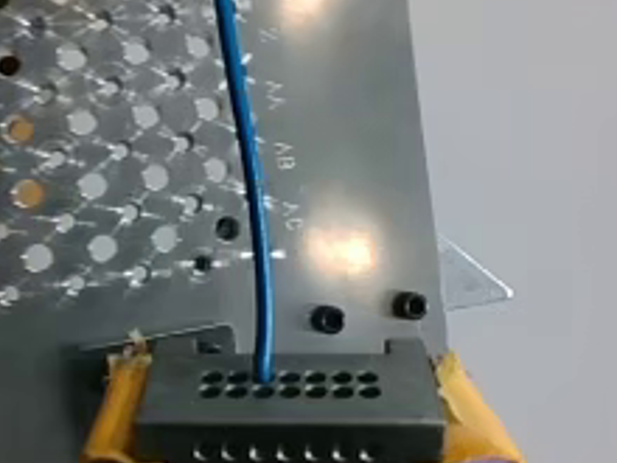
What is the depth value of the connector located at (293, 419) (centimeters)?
~10.8 cm
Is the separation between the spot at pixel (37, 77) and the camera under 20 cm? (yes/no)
no
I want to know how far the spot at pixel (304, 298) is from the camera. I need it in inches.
~11.0 in
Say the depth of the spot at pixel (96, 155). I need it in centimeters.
~26.4 cm
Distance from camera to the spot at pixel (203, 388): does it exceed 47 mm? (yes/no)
yes
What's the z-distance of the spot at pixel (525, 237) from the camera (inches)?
~12.7 in
